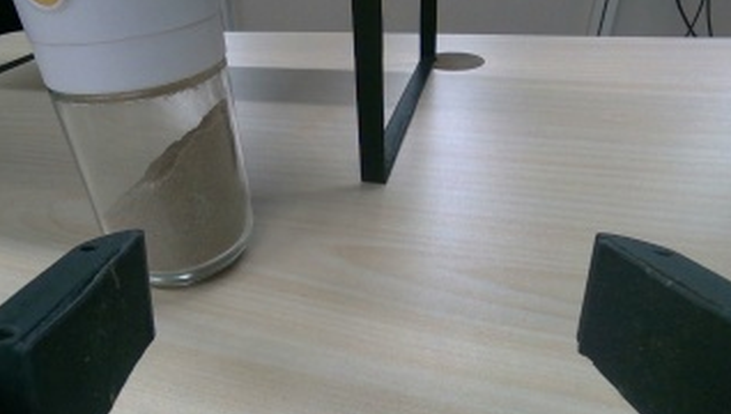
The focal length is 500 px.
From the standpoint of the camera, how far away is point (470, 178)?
13.25 inches

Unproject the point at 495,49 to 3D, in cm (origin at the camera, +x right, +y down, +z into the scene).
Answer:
(14.3, -17.6, 57.8)

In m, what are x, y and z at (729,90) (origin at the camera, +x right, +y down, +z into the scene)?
(0.310, -0.099, 0.461)

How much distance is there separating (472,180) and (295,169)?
0.120m

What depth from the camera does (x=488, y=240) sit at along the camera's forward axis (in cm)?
28.0

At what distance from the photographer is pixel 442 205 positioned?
1.011 ft

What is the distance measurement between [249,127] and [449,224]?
20.1cm

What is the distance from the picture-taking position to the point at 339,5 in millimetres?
2091

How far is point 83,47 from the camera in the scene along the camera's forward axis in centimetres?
18.0

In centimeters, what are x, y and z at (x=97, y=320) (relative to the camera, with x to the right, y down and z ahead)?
(-4.1, 1.7, 7.2)

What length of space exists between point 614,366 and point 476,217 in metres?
0.208

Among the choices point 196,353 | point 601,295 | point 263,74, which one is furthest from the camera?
point 263,74

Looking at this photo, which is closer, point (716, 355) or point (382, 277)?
point (716, 355)

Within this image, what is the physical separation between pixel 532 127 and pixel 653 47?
0.899ft

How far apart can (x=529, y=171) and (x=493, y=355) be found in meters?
0.166

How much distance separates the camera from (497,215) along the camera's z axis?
300 millimetres

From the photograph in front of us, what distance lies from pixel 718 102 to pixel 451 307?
34.6 cm

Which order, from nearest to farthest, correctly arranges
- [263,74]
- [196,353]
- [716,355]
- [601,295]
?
[716,355] < [601,295] < [196,353] < [263,74]

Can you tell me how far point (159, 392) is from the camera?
0.192 m

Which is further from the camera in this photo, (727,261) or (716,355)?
(727,261)

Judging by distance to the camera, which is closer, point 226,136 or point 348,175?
point 226,136

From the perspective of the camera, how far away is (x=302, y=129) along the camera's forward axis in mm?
406

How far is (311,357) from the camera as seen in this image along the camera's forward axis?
209mm
